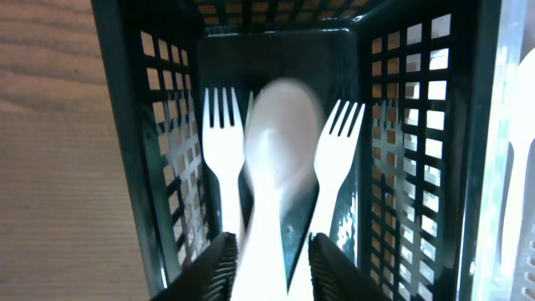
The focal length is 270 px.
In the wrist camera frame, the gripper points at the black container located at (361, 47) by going up.
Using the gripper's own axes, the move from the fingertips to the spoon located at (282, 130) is 0.3in right, 0.4in up and 3.5in forward.
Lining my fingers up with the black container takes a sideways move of 2.2in right.
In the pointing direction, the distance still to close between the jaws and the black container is 4.2in.
